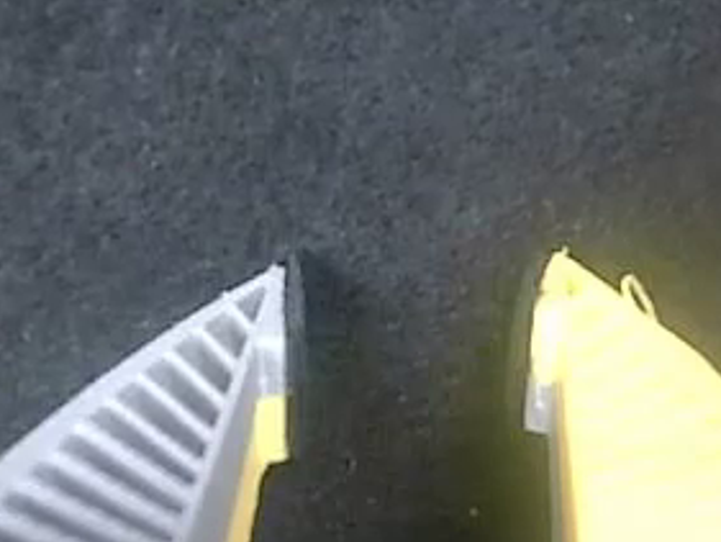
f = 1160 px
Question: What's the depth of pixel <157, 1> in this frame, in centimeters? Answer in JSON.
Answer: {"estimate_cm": 13.4}

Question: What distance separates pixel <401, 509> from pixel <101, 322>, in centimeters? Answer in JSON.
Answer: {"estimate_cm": 4.3}

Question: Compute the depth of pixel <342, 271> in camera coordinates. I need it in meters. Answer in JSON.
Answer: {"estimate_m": 0.142}

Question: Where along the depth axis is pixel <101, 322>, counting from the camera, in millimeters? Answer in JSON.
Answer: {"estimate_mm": 142}

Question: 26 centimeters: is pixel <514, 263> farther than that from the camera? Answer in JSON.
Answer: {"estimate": false}

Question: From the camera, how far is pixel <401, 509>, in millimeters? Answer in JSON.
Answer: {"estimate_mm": 149}

